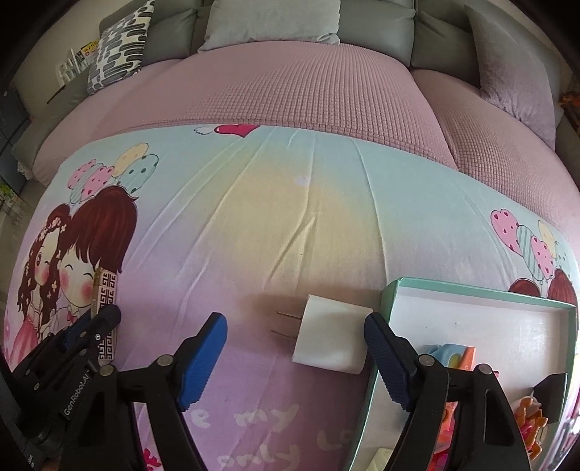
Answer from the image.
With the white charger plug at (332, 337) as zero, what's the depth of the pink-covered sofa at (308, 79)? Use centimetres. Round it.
16
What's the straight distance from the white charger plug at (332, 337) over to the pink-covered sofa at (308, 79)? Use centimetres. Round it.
36
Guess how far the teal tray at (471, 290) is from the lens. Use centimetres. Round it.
11
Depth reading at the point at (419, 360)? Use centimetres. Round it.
7
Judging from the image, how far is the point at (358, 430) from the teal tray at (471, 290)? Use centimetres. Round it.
12
